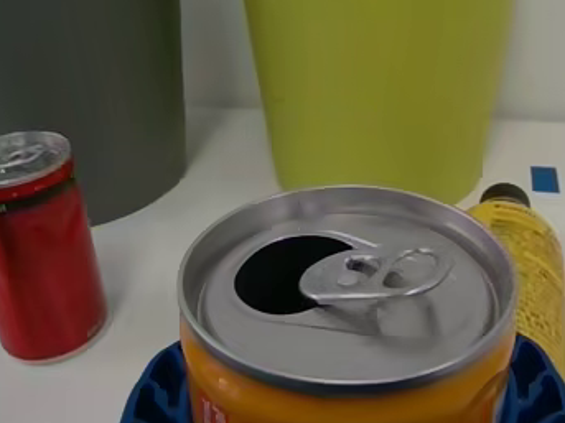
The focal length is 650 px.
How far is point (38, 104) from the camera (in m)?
0.37
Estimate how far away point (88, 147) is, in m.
0.40
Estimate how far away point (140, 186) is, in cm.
43.9
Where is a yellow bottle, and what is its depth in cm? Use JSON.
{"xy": [541, 310], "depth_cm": 26.1}
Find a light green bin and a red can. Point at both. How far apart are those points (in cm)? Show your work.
Light green bin: at (376, 13), depth ≈ 35.9 cm
Red can: at (22, 214), depth ≈ 28.3 cm
Gap across the image ≈ 18.8 cm
Depth gap = 35.9 - 28.3 = 7.6 cm
Total distance = √(gap across the image² + depth gap²) = √(18.8² + 7.6²) = 20.3 cm
